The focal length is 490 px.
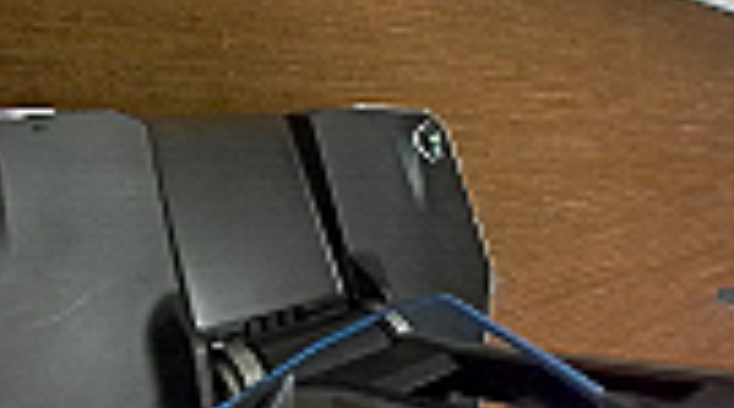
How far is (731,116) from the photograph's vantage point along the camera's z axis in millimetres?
1778

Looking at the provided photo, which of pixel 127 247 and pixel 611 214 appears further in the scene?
pixel 611 214

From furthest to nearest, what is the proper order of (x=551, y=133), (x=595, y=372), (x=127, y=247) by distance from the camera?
(x=551, y=133) → (x=127, y=247) → (x=595, y=372)

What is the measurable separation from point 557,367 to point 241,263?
37.5 centimetres

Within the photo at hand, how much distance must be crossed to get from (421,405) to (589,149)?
1.32 m

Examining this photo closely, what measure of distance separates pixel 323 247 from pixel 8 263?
30.5 centimetres

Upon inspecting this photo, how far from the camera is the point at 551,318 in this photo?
1.16 metres

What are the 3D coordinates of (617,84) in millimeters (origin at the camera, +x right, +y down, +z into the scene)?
(792, -380, 1560)

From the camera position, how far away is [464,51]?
1.20 meters

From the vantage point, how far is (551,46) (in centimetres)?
141.2

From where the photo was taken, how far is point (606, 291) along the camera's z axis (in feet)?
4.24

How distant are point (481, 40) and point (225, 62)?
688 millimetres

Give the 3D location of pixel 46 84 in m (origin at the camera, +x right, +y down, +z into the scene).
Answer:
(-0.451, -0.169, 0.687)

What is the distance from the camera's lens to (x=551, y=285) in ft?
3.91

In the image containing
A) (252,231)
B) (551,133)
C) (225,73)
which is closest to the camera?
(252,231)

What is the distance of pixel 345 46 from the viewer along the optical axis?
39.48 inches

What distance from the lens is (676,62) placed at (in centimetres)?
173.0

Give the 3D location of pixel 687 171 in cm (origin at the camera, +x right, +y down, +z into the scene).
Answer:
(107.5, -11.0, 165.9)

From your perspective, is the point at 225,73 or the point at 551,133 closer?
the point at 225,73

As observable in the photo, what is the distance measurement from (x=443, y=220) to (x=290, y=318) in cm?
24.8

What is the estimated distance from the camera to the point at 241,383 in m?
0.40

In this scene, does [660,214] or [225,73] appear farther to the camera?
[660,214]

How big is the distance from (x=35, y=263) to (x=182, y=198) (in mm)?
149
